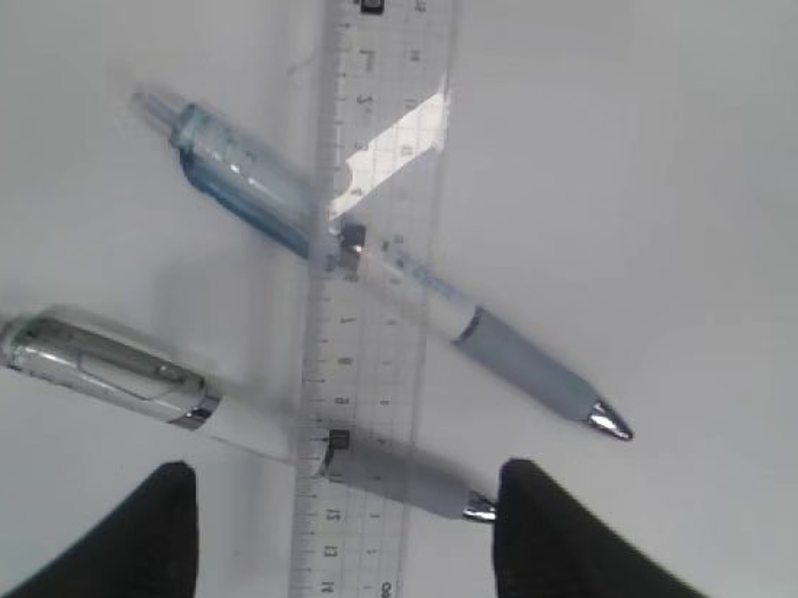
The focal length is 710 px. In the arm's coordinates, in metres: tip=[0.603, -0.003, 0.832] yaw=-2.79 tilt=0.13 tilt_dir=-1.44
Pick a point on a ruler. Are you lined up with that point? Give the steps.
Ruler: at (386, 50)
Going straight down, the gripper lands at: (337, 394)
Gap right in the image ≈ 0.011 m
Gap up in the image ≈ 0.081 m
Image right, in the arm's axes = (cos(yaw), sin(yaw)) = (cos(-2.79), sin(-2.79)) = (-0.939, -0.344)
Image up, in the arm's axes = (-sin(yaw), cos(yaw)) = (0.344, -0.939)
Move = gap right × image right + gap up × image up = 0.011 × (-0.939, -0.344) + 0.081 × (0.344, -0.939) = (0.018, -0.080) m
New position = tip + move = (0.603, -0.003) + (0.018, -0.080) = (0.621, -0.083) m
Distance to move = √(0.018² + (-0.080)²) = 0.082 m
Lined up (within 0.02 m)? 0.082 ≥ 0.02, so no
